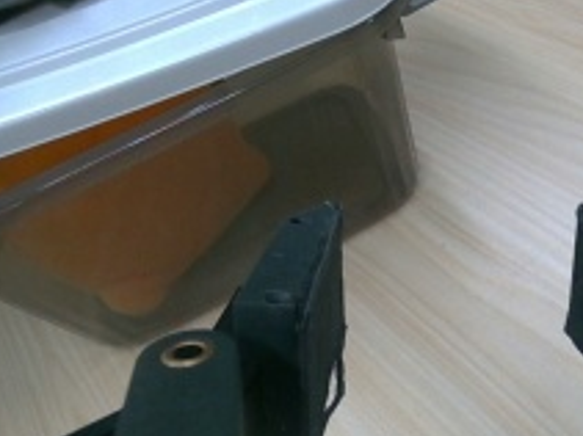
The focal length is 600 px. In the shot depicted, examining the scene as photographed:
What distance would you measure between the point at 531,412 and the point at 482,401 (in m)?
0.021

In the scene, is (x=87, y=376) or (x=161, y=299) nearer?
(x=161, y=299)

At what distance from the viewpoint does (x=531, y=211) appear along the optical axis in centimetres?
28.9

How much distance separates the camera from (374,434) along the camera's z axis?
0.259 m

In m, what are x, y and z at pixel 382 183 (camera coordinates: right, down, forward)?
(0.047, -0.018, 0.305)

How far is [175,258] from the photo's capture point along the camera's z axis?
292mm

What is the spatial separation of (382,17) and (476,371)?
0.154 meters

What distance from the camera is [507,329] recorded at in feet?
0.853

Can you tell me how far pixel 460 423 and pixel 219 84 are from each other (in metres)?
0.167

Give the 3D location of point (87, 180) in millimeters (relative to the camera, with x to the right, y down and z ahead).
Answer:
(-69, -13, 227)

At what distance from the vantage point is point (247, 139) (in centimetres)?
25.1

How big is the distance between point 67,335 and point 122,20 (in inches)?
7.45

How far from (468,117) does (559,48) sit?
76 millimetres

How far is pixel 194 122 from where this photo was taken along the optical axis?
0.224m

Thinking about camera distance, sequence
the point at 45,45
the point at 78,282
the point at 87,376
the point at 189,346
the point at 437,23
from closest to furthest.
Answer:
the point at 189,346 < the point at 45,45 < the point at 78,282 < the point at 87,376 < the point at 437,23

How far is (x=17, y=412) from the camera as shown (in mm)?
341

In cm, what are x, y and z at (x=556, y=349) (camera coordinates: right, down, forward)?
(11.5, 5.8, 24.6)

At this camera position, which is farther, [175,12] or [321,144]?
[321,144]

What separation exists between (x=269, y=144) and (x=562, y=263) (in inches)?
5.75

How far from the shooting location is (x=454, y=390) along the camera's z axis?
255 millimetres

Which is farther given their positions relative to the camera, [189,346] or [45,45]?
[45,45]

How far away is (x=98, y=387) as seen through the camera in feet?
1.081

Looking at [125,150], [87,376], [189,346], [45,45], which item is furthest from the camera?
[87,376]
